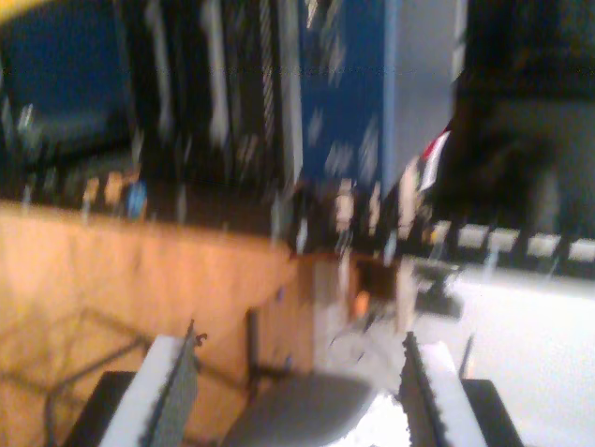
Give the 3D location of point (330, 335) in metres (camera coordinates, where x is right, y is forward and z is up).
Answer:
(0.142, 2.466, -0.486)

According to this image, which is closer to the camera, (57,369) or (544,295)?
(57,369)

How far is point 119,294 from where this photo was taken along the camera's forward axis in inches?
50.26

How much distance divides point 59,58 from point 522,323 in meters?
2.798

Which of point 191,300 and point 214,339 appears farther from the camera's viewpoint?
point 214,339

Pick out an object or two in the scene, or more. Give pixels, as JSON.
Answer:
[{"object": "rack", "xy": [279, 111]}]

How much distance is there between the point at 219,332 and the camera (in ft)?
5.591

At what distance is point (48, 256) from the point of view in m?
1.065

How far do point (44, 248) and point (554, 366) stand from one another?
259.2 centimetres

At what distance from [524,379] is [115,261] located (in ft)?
7.810

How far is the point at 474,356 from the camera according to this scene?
2927 millimetres

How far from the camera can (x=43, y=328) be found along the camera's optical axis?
109.8 cm

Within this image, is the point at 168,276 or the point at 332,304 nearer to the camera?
the point at 168,276

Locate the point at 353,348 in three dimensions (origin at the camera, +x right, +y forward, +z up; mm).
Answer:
(235, 2389, -521)

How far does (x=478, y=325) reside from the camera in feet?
9.384

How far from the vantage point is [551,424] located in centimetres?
296.8

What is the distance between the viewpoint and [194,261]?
1524 mm

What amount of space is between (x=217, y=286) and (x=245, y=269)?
0.477 feet
